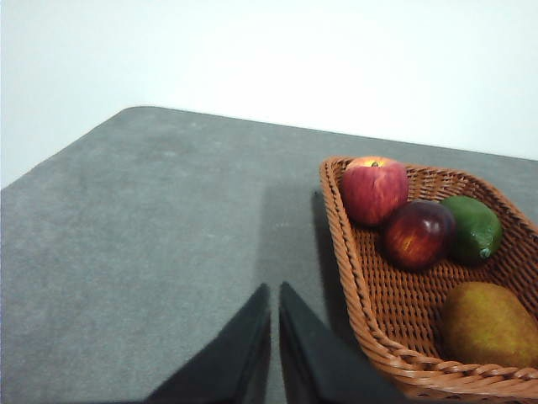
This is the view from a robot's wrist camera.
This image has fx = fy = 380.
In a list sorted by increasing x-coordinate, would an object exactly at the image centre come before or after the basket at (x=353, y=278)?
Before
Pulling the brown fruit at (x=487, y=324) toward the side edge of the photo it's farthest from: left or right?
Left
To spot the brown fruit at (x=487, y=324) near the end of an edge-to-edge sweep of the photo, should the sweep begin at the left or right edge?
Left
